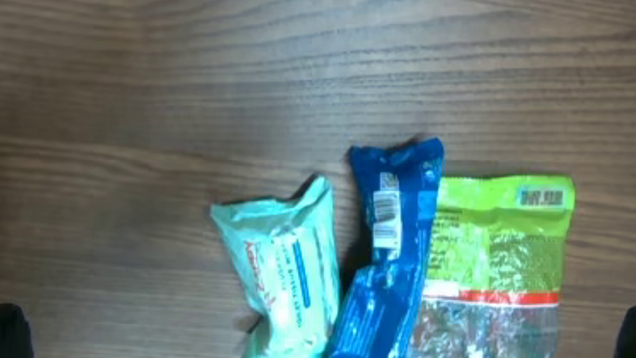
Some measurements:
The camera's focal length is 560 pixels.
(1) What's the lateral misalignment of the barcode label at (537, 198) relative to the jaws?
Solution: Right 15.8cm
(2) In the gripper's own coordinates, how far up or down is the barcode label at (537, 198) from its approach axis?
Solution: Down 13.6cm
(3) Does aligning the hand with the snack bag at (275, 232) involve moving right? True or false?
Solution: False
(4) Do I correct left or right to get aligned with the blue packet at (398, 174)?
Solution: Right
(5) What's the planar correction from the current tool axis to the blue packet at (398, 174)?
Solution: Right 5.3cm and down 10.1cm
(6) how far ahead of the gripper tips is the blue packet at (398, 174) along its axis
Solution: 23.5cm
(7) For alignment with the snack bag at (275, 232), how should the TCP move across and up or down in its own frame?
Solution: Left 2.4cm and down 12.8cm
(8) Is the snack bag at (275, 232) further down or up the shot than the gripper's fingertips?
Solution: Up
